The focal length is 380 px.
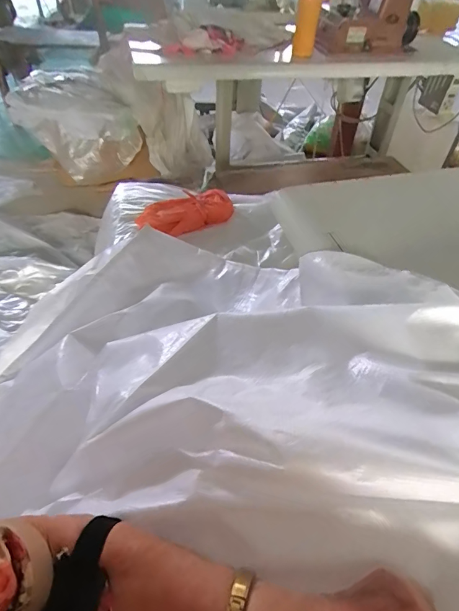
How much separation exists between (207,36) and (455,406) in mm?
1173

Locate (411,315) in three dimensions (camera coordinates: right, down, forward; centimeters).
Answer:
(18.1, 1.0, 38.1)

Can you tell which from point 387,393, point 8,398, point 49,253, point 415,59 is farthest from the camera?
point 49,253

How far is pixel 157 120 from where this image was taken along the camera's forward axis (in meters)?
1.66

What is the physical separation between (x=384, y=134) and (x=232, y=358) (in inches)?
60.14

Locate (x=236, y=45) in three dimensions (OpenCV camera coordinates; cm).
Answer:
(2.2, -79.5, 116.7)

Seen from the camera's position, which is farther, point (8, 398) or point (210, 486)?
point (8, 398)

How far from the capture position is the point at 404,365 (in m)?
0.36

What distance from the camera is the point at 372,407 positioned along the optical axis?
341 millimetres

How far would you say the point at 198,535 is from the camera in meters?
0.31

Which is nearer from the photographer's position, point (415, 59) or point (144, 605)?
point (144, 605)

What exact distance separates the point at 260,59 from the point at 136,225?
69.6 centimetres

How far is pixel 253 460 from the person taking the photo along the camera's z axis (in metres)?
0.29

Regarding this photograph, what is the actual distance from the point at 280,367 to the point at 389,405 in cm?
12.1

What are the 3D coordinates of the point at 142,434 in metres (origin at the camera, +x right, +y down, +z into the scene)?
(-0.082, 0.122, 0.362)

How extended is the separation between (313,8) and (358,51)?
0.763ft

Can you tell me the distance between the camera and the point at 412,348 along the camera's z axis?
0.37m

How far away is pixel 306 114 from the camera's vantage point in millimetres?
2410

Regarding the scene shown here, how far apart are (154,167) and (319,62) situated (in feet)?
2.92

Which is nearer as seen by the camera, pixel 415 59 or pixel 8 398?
pixel 8 398

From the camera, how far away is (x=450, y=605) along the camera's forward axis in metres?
0.27

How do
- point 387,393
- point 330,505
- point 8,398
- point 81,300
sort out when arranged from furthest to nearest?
point 81,300 > point 8,398 > point 387,393 > point 330,505

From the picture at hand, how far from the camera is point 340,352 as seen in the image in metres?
0.41
